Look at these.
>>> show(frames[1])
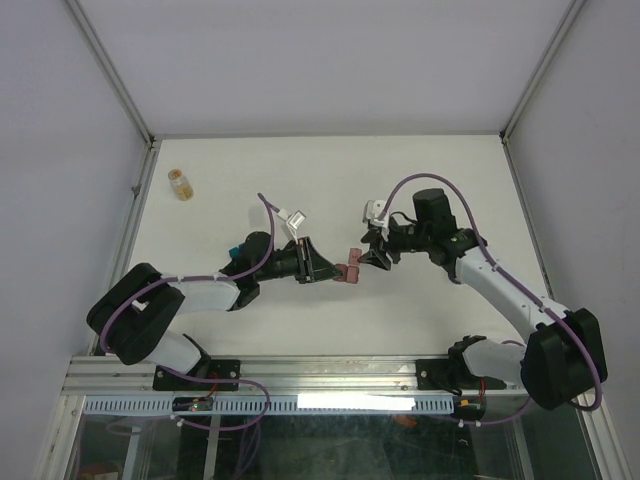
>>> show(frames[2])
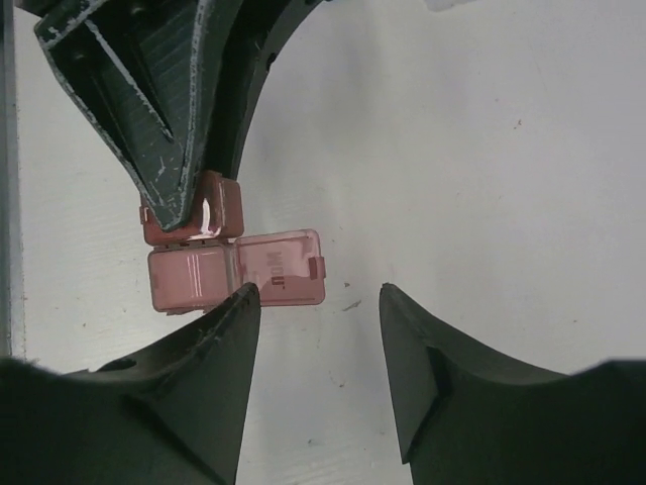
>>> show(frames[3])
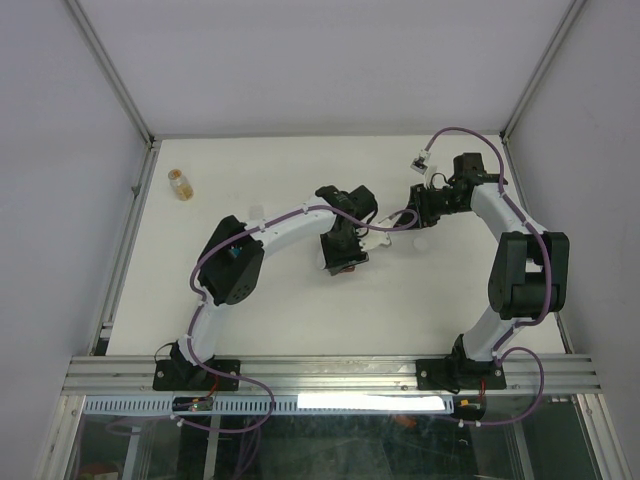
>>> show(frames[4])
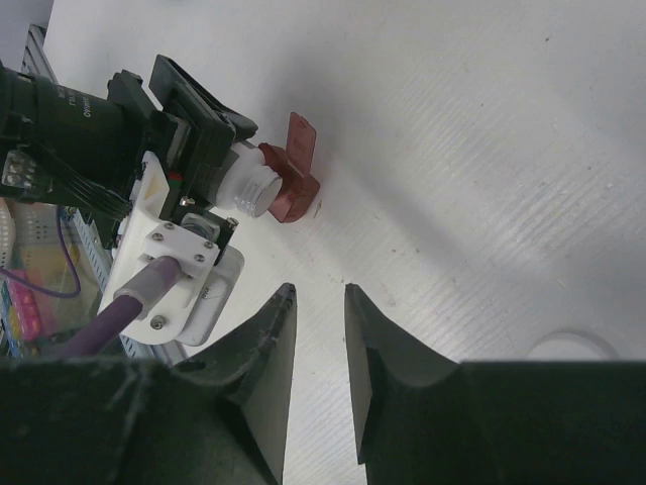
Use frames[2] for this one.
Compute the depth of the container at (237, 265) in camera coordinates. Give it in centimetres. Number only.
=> 16.3
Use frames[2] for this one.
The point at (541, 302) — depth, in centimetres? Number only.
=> 30.3
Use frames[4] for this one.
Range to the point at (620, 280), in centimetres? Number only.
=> 18.6
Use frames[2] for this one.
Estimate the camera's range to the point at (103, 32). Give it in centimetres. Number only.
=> 14.0
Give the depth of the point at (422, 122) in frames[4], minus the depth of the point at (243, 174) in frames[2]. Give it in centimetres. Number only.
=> -6.7
